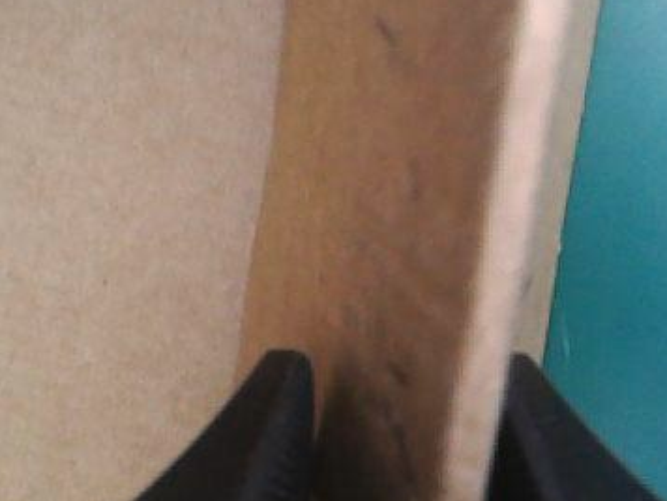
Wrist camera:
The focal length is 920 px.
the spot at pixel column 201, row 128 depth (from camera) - 0.19 m
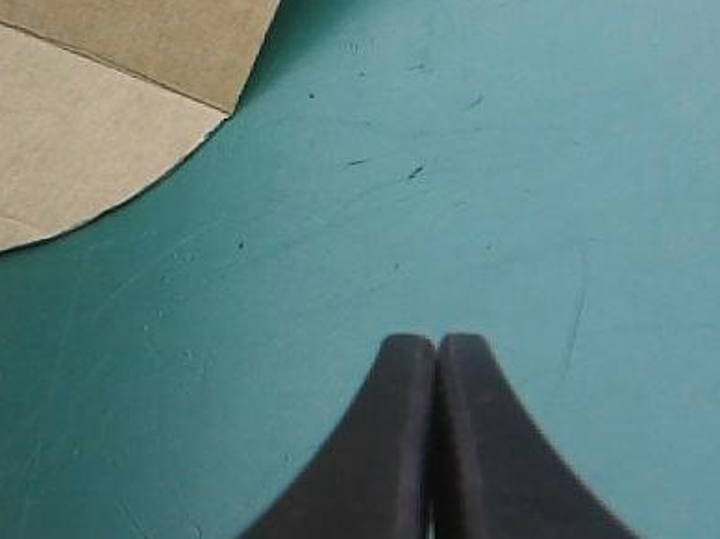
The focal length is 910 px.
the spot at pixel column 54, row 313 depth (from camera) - 0.27 m
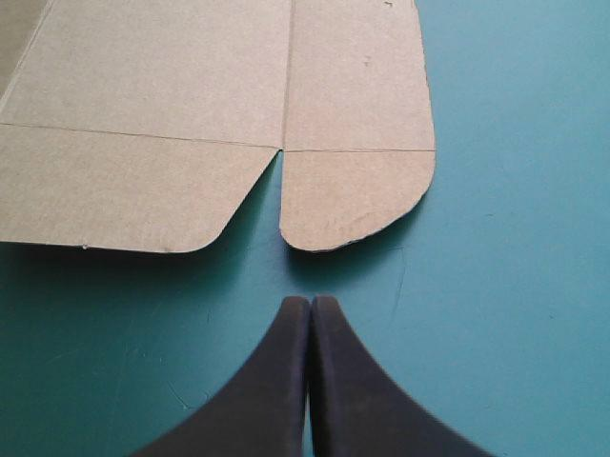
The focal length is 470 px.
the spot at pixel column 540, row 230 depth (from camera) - 0.27 m
